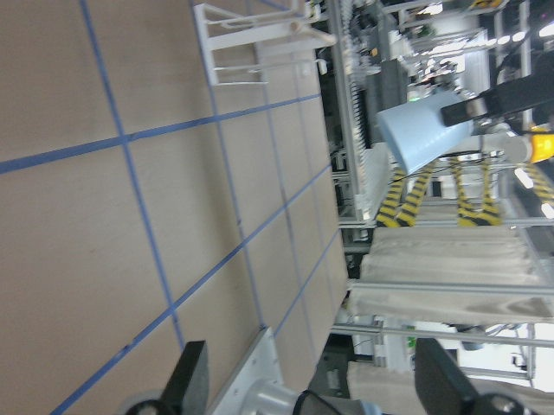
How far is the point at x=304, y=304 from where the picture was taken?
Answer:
103 cm
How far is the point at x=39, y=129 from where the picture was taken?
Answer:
38 cm
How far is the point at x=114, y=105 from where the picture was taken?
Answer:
46 cm
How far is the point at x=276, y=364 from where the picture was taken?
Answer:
85 cm
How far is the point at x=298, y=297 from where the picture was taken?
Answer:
99 cm
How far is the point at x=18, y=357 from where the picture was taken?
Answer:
36 cm
